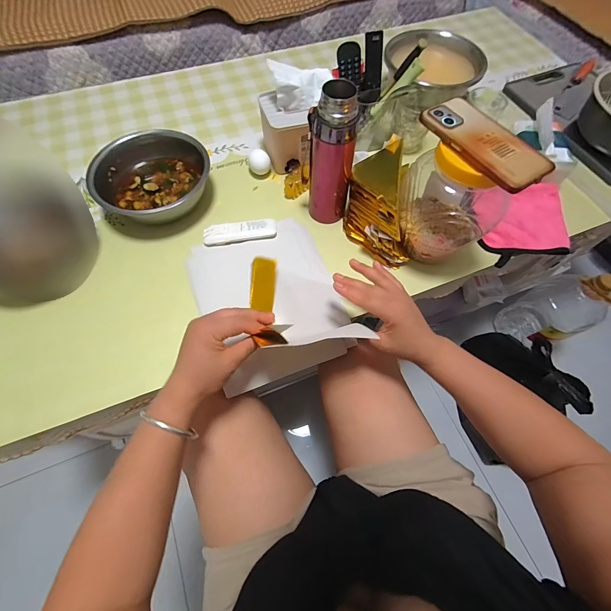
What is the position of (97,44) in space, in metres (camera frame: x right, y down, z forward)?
(-0.658, -0.823, 0.976)

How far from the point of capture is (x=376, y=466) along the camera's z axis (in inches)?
17.61

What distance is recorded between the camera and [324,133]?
43.3 cm

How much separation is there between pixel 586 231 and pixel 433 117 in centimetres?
48.1

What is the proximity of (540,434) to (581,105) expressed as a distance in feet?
2.434

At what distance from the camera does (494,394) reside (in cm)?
36.2

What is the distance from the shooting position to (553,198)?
0.569 meters

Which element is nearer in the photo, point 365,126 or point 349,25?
point 365,126

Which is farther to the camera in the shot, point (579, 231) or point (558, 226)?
point (579, 231)

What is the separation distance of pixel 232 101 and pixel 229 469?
759 millimetres

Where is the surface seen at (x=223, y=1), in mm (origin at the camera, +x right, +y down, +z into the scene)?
(-282, -1042, 1060)

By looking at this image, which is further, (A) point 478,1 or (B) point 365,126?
(A) point 478,1

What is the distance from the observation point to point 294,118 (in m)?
0.557

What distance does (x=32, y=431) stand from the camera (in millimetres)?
408

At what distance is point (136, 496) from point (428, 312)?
0.886m

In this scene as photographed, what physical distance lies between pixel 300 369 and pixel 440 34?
2.527 ft

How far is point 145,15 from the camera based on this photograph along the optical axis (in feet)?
3.244

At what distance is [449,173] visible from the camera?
15.72 inches

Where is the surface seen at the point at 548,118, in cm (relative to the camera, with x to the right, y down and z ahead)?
(42.6, -32.7, 54.1)

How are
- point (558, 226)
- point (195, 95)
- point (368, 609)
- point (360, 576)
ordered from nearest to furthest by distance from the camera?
point (368, 609), point (360, 576), point (558, 226), point (195, 95)

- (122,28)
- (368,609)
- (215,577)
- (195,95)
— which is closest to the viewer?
(368,609)

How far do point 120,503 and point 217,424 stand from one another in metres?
0.150

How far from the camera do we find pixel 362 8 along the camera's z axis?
1154mm
